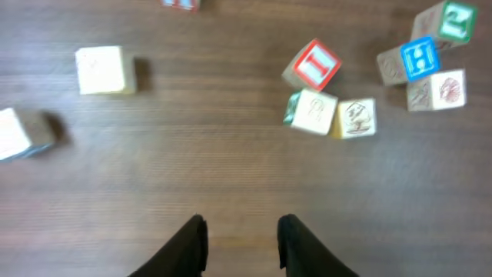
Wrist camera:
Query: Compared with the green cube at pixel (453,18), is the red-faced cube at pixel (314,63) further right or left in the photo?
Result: Left.
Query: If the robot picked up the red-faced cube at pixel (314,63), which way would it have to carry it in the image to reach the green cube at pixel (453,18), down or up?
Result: Up.
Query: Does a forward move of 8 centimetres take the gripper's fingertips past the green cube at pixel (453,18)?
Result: No.
